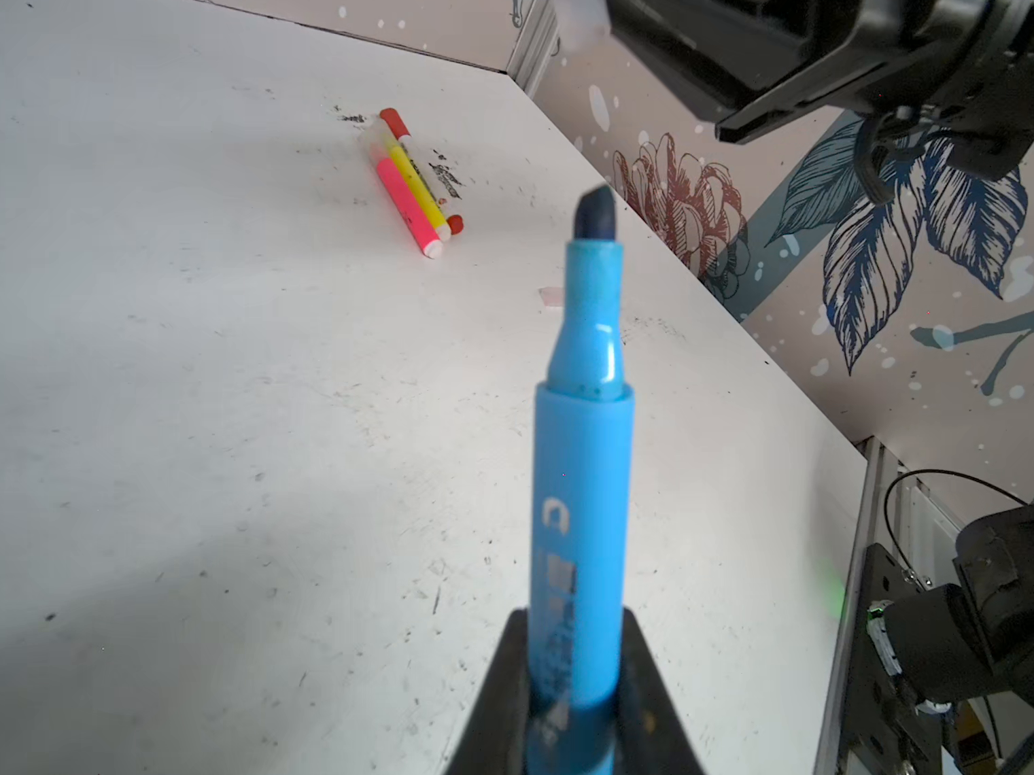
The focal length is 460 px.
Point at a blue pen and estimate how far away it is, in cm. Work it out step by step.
Position in the image: (578, 607)
Edges: (534, 483), (628, 487)
Size in pixels = √((628 - 534)² + (487 - 483)²) = 94 px
Real size ≈ 1.3 cm
Depth = focal length × real size / size in pixels = 460 × 1.3 / 94 = 6.4 cm
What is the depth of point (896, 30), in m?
0.118
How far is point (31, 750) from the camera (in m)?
0.134
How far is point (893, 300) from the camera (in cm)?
54.3
